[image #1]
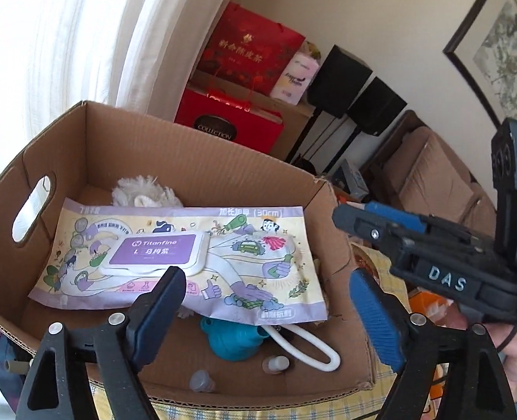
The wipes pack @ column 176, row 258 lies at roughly 202 millimeters from the camera.
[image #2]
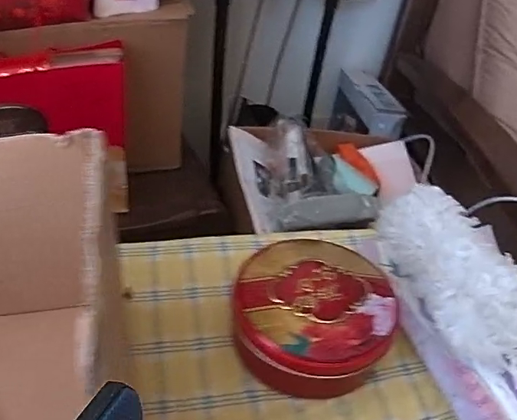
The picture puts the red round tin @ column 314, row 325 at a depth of 282 millimeters.
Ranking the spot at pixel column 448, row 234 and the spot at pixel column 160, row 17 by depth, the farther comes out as the spot at pixel column 160, row 17.
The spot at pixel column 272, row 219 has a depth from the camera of 649 millimeters.
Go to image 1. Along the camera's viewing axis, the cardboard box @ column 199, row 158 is 276 millimeters out.
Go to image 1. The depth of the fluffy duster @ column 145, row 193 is 282 millimeters.
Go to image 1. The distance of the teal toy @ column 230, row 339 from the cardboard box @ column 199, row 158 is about 206 millimeters.
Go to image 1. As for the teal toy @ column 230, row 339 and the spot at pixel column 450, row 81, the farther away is the spot at pixel column 450, row 81.
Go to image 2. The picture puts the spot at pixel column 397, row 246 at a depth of 376 millimeters.
